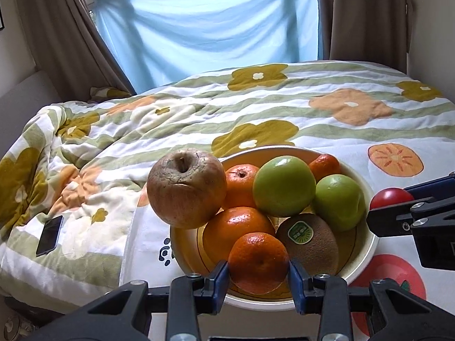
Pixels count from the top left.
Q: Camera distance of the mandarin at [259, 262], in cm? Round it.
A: 13
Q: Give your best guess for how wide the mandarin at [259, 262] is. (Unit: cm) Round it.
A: 3
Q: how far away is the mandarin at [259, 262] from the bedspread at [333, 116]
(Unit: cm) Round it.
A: 73
